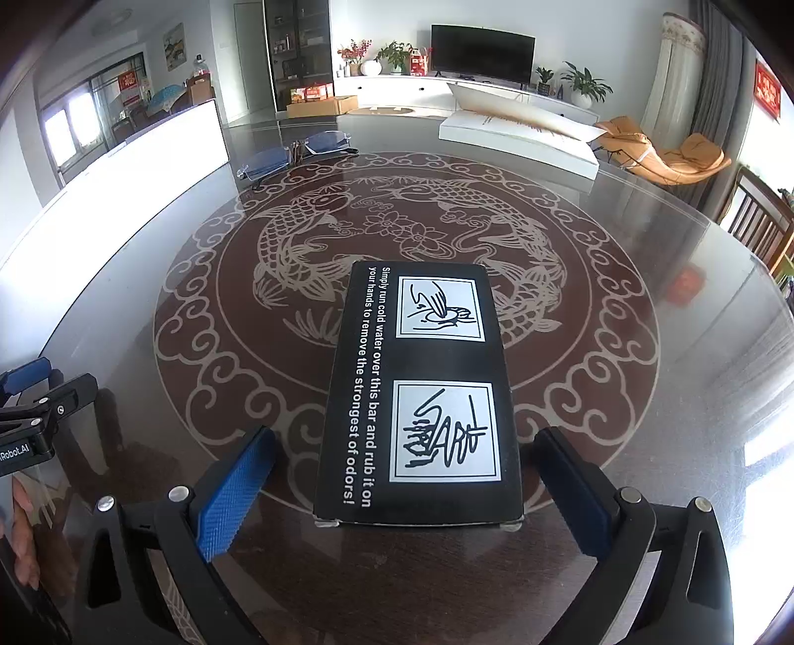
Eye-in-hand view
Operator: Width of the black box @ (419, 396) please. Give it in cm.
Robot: 6.0 centimeters
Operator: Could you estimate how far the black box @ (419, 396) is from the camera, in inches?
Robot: 3.9 inches
